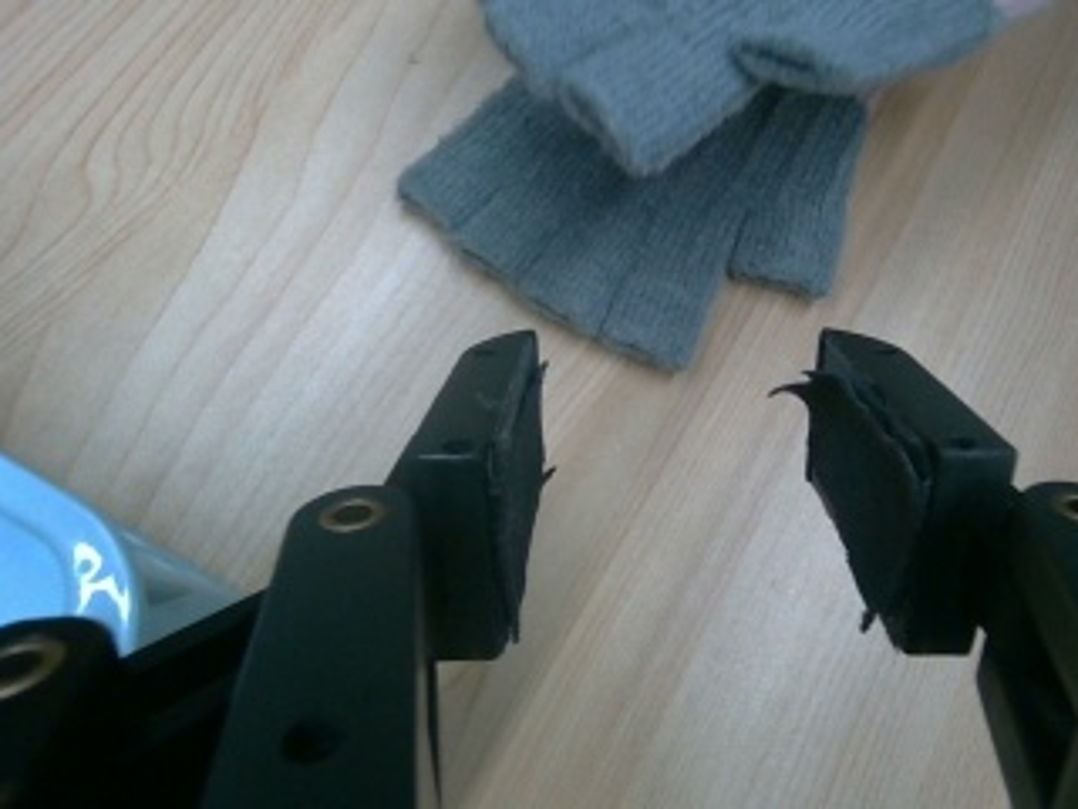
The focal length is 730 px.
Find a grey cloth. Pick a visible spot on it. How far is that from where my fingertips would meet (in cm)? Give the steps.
Where the fingertips would meet: pixel (662, 373), depth ≈ 10.8 cm
Grey cloth: pixel (618, 247), depth ≈ 19.7 cm
Ahead = object depth - fingertip depth = 19.7 - 10.8 = 8.9 cm
Right of the fingertips ≈ -0.8 cm
Down from the fingertips ≈ -3.8 cm
Total distance = √(ahead² + right² + down²) = √(8.9² + (-0.8)² + (-3.8)²) = 9.7 cm
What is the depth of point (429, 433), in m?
0.083
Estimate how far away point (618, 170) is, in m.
0.203
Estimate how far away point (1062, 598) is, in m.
0.063
